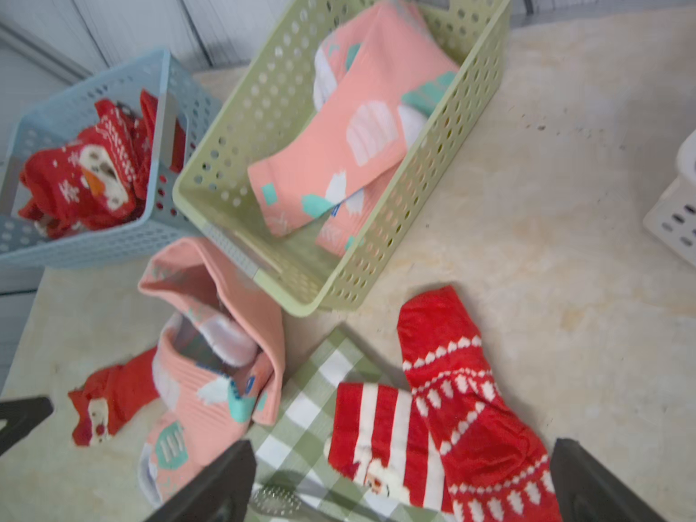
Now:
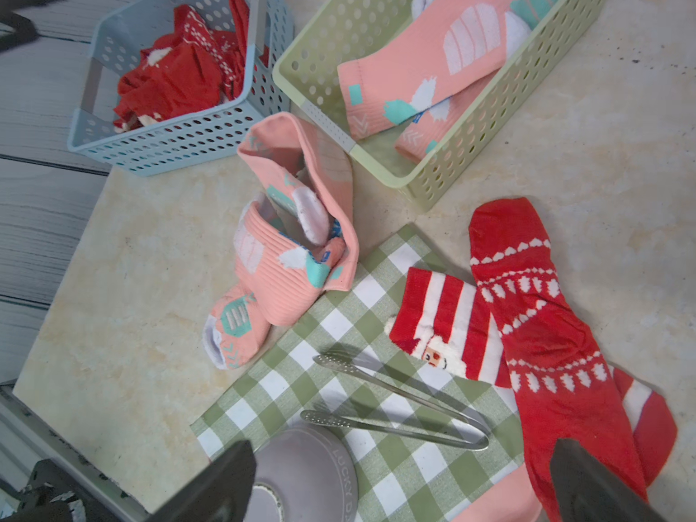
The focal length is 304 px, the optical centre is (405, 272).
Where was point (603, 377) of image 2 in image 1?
[552, 488]
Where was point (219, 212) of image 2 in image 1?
[149, 328]
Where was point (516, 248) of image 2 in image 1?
[446, 348]
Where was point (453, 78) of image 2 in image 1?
[362, 170]
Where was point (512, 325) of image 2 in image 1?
[450, 441]
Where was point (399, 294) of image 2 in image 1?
[332, 413]
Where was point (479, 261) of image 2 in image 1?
[412, 365]
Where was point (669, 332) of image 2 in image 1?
[616, 422]
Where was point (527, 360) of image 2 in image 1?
[469, 482]
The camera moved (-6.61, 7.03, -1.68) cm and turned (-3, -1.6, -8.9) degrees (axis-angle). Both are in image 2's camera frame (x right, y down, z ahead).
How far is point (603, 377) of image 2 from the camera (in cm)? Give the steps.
Match in image 1: (552, 488)
Lens distortion: small, but non-square pixels can throw off triangulation
Estimated depth: about 23.9 cm
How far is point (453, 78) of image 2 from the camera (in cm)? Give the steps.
Match in image 1: (362, 170)
Lens distortion: small, but non-square pixels can throw off triangulation
Estimated depth: about 30.8 cm
